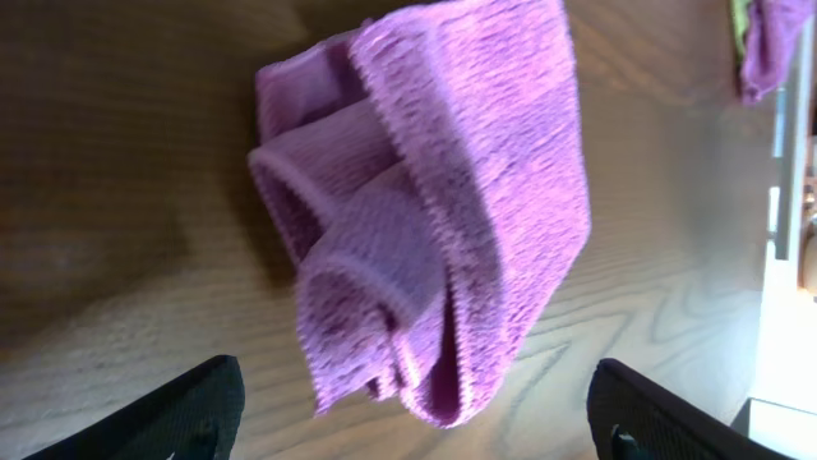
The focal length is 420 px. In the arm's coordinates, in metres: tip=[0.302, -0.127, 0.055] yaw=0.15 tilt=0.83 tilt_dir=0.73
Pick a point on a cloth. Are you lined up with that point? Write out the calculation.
Cloth: pixel (418, 170)
Where the gripper would land if lowered vertically: (353, 353)
Gap right in the image ≈ 0.007 m
Gap up in the image ≈ 0.047 m
Image right, in the arm's axes = (cos(yaw), sin(yaw)) = (cos(0.15), sin(0.15)) = (0.989, 0.149)
Image up, in the arm's axes = (-sin(yaw), cos(yaw)) = (-0.149, 0.989)
Move = gap right × image right + gap up × image up = 0.007 × (0.989, 0.149) + 0.047 × (-0.149, 0.989) = (0.000, 0.048) m
Target = tip + move = (0.302, -0.127) + (0.000, 0.048) = (0.302, -0.079) m
Length of the move = √(0.000² + 0.048²) = 0.048 m
Lined up (within 0.02 m)? 0.048 ≥ 0.02, so no
